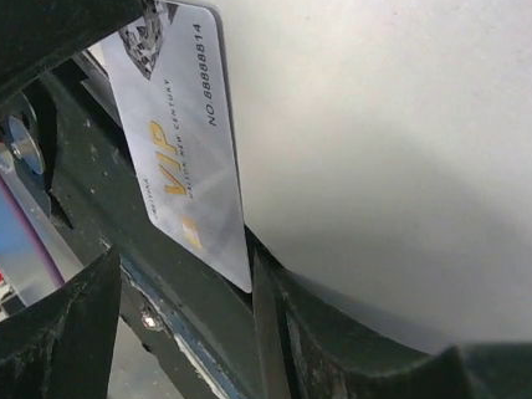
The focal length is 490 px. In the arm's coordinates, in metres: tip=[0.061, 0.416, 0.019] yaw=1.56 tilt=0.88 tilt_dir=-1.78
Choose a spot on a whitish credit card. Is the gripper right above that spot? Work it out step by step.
Whitish credit card: pixel (165, 68)
Spot straight below the gripper: (210, 245)
Gap right in the picture ≈ -0.015 m
Gap up in the picture ≈ 0.056 m
Picture right, in the arm's axes = (cos(yaw), sin(yaw)) = (cos(1.56), sin(1.56)) = (0.011, 1.000)
Picture up, in the arm's axes = (-sin(yaw), cos(yaw)) = (-1.000, 0.011)
Move = gap right * picture right + gap up * picture up = -0.015 * (0.011, 1.000) + 0.056 * (-1.000, 0.011) = (-0.056, -0.014) m
Target = tip + move = (0.061, 0.416) + (-0.056, -0.014) = (0.005, 0.402) m
Length of the move = sqrt((-0.056)^2 + (-0.014)^2) = 0.058 m
Lined up (within 0.02 m)? 0.058 >= 0.02, so no
